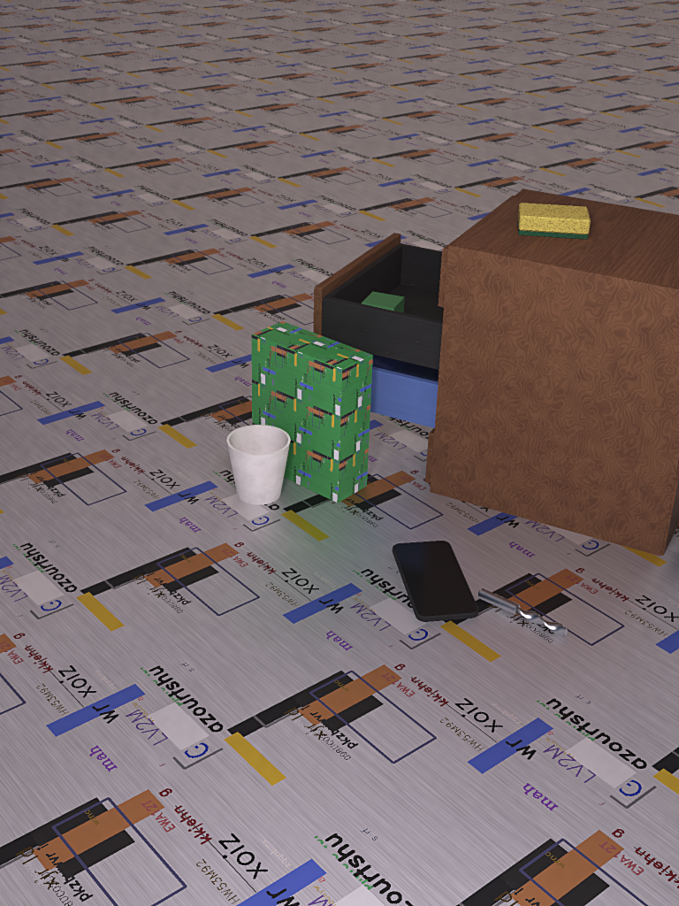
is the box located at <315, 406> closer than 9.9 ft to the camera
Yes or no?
Yes.
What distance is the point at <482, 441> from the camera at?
5.2 ft.
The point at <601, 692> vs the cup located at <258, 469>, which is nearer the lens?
The point at <601, 692>.
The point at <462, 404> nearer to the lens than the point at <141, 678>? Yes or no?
No.
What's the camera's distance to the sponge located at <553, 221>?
4.9 ft.
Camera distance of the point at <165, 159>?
9.9 ft.
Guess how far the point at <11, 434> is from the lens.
5.8 ft.
